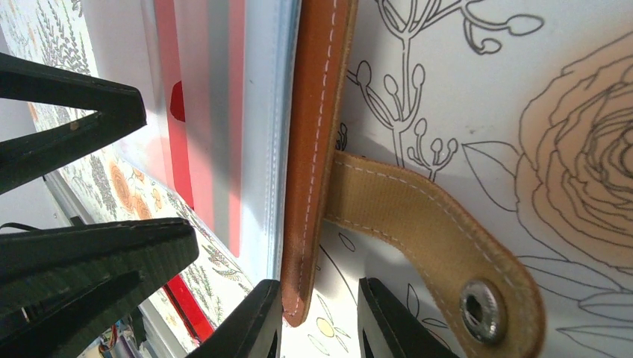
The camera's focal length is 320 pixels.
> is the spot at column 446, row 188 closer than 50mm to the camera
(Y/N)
N.
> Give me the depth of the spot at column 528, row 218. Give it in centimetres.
The depth is 6.0cm.
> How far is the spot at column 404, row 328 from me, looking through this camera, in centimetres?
The spot at column 404, row 328 sits about 6.2cm away.
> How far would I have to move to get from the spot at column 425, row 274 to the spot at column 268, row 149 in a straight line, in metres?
My estimate is 0.051m.
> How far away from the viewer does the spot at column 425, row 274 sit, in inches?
3.1in, roughly.
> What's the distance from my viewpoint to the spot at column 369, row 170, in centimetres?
It's about 7.8cm away.
